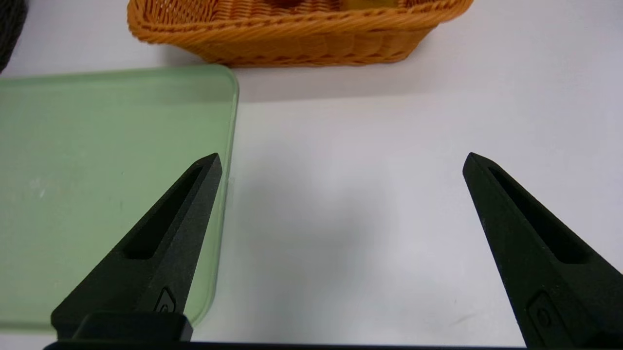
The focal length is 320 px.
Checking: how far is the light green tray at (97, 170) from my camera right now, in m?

About 0.322 meters.

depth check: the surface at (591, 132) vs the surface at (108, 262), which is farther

The surface at (591, 132).

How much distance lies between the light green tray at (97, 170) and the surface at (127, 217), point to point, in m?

About 0.068 meters.

